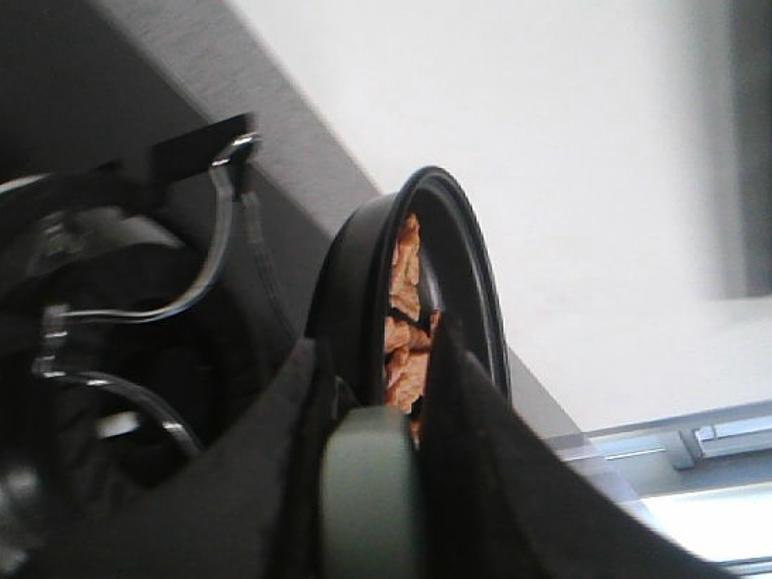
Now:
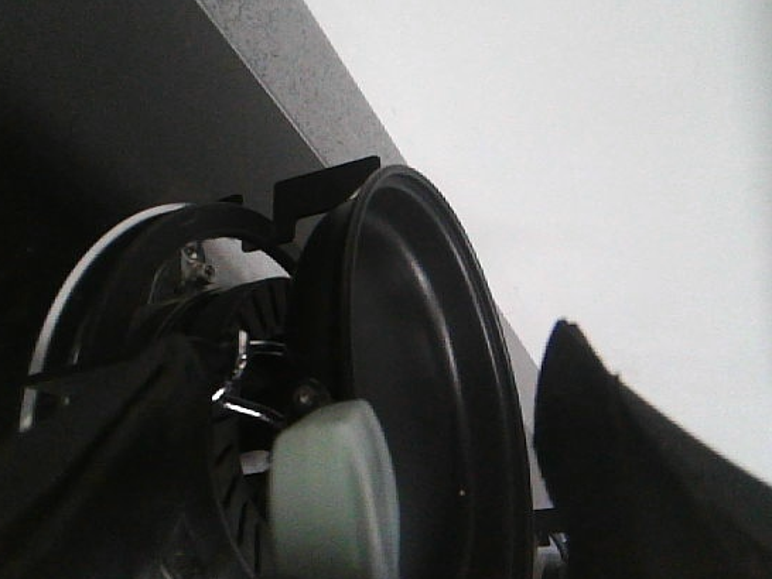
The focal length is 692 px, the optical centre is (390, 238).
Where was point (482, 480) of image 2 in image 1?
hidden
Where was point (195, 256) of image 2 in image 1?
[60, 227]
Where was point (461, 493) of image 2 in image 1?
hidden
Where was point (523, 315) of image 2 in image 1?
hidden
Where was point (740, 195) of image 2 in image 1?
[645, 125]
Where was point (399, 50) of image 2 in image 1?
out of view
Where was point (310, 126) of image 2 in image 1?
[197, 83]
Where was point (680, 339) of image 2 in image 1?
[605, 267]
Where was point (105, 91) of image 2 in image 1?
out of view
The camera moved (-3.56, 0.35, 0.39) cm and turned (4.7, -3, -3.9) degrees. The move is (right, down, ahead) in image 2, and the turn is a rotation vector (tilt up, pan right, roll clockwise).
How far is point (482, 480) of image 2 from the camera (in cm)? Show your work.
In image 1: hidden, so can't triangulate
Estimated depth ≈ 28.7 cm
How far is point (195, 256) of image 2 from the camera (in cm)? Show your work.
In image 1: (60, 227)
Lens distortion: small
Without the rotation = (60, 227) rotated by (-4.7, 3, 3.9) degrees = (103, 263)
Disparity in x = 103 − 195 = -92 px
Pixels from centre = 103 − 390 = -287 px
Depth = (focal length × move right − pixels from centre × move ahead) / disparity = (692 × (-3.56) − (-287) × 0.39) / (-92) = (-2463.52 − (-111.93)) / (-92) = -2351.59 / (-92) = 25.6 cm
